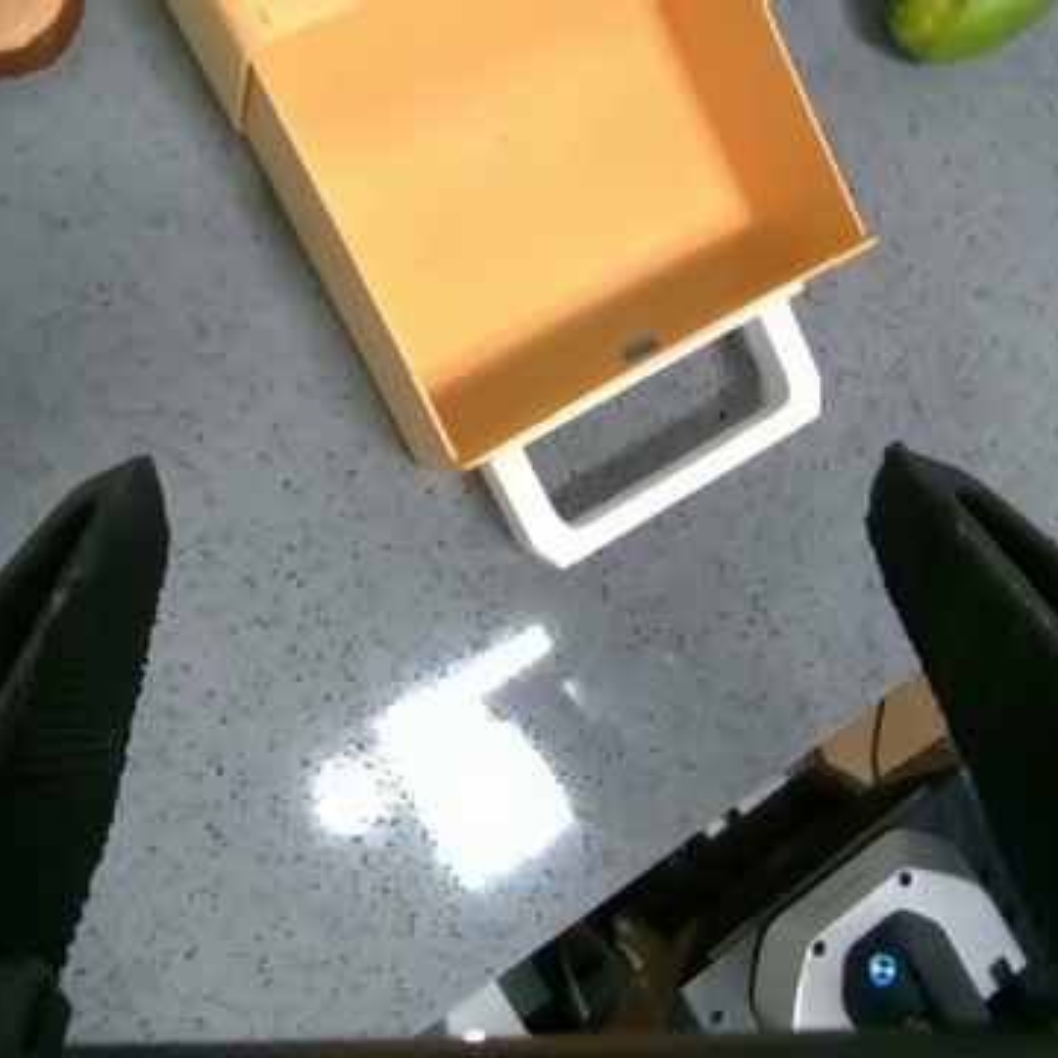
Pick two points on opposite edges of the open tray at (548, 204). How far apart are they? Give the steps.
Physical size ~ 20.3 cm
Opposite edges: (332, 304), (790, 56)
Size in the image = sqrt((790 - 332)**2 + (304 - 56)**2) = 521 px
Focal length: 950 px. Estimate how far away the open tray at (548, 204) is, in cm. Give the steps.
Depth = focal length * physical size / size in the image = 950 * 20.3 / 521 = 37.0 cm
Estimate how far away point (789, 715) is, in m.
0.44
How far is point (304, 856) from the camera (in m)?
0.38
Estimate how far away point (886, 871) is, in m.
0.49
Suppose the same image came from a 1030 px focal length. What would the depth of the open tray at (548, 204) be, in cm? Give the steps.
Depth = focal length * physical size / size in the image = 1030 * 20.3 / 521 = 40.1 cm
